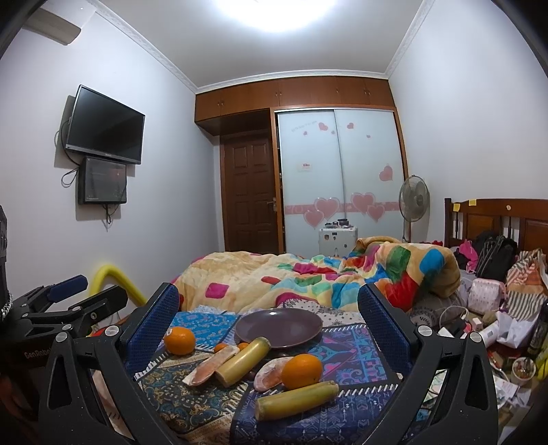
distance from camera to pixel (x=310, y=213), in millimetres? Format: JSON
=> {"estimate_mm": 2283}
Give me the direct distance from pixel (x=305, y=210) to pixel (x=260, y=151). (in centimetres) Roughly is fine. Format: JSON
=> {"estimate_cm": 121}
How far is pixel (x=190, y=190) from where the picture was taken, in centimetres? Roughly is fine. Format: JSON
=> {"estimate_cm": 237}
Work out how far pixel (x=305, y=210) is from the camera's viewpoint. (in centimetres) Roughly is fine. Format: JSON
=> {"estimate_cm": 229}
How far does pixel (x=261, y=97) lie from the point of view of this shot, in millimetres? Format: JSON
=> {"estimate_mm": 2235}
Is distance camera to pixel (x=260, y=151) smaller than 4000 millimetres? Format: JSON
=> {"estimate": true}
